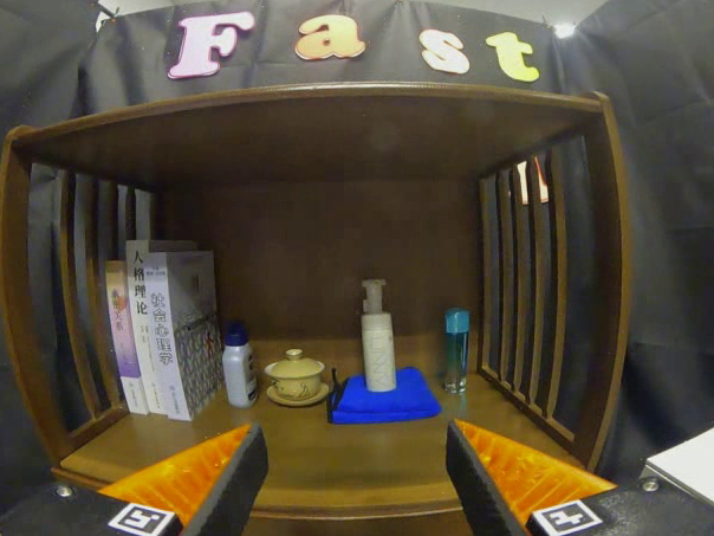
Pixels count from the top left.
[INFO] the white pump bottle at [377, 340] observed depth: 52 centimetres
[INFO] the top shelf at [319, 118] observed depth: 29 centimetres
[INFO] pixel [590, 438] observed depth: 28 centimetres
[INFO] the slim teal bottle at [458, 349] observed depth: 52 centimetres
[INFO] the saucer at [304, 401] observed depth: 49 centimetres
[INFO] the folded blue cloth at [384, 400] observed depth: 47 centimetres
